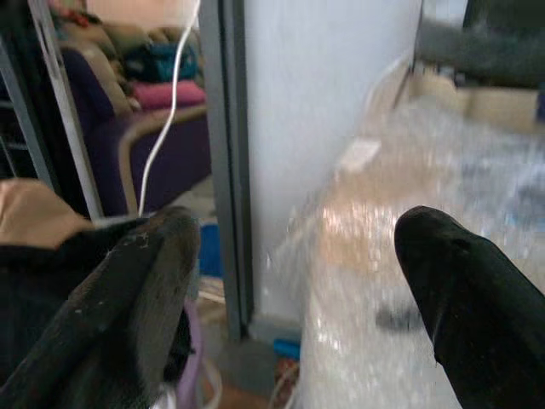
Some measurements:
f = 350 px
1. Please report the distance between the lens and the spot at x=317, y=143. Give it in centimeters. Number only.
69.2
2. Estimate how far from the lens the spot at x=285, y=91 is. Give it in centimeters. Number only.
66.2
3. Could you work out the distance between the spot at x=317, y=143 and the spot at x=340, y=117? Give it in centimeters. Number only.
7.3
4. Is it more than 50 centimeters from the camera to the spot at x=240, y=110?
yes
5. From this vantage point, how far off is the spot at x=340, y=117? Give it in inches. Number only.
25.4
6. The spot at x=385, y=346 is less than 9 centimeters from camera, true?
no
